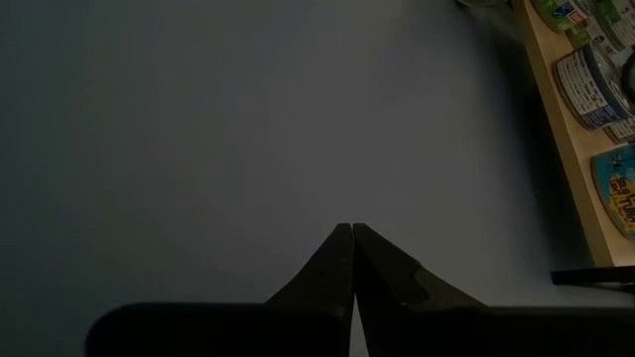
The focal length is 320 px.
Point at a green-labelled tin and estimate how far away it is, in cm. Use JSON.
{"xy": [563, 14], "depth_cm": 35.8}
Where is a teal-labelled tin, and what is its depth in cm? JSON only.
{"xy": [613, 163], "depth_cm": 27.4}
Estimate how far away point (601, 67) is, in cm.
29.6
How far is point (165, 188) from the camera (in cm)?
12.7
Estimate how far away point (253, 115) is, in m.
0.161
